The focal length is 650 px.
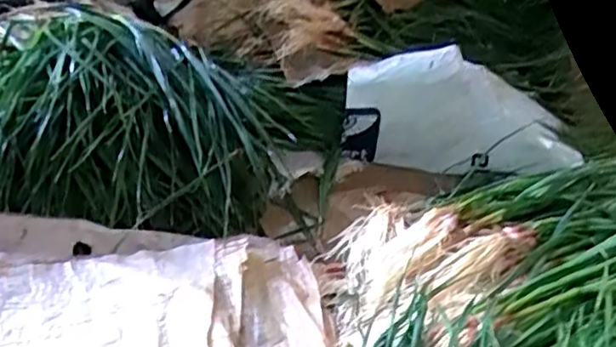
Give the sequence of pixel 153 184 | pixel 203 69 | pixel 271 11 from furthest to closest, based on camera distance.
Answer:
pixel 271 11, pixel 203 69, pixel 153 184

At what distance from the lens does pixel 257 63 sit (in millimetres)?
1303

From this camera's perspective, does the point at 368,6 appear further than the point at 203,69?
Yes

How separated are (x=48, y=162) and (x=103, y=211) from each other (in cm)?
10.7

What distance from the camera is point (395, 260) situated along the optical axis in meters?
0.771

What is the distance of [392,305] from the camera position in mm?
690

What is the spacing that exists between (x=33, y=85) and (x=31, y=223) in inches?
8.33

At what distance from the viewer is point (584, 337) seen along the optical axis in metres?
0.552

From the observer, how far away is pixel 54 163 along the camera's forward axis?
0.945 metres

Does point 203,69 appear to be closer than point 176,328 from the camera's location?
No

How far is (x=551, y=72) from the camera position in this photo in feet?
5.003

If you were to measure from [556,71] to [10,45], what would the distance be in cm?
117.4

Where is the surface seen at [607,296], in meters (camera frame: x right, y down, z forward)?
(0.276, 0.113, 0.595)

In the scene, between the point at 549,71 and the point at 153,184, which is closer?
the point at 153,184

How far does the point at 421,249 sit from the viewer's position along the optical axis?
2.510ft

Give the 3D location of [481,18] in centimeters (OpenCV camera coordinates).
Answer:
(40.3, -36.1, 150.2)

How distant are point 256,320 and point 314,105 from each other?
0.535 metres

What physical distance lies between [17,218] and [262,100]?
493 mm

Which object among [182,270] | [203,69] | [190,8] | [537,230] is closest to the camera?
[537,230]

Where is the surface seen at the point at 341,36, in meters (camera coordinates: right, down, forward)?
(0.069, -0.283, 1.330)

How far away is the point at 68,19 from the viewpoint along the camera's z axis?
1189 mm

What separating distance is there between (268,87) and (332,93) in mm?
132

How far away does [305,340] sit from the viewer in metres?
0.779
